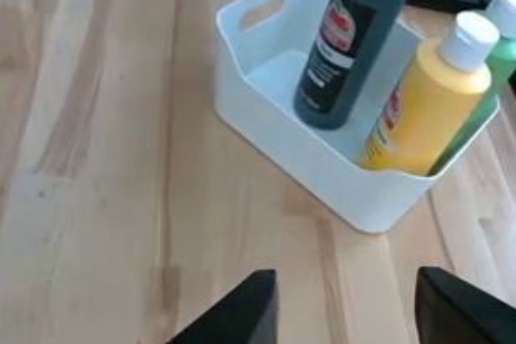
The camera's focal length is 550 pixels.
- Which of the yellow bottle at <440, 88> and the white bin is at the greater distance from the camera?
A) the white bin
B) the yellow bottle
- A) the white bin
- Am I right that the yellow bottle at <440, 88> is wider than 1 in?
A) Yes
B) No
- A) Yes
- how long is the thing, the yellow bottle at <440, 88>
A) 4.1 in
B) 2.0 in
- A) 4.1 in
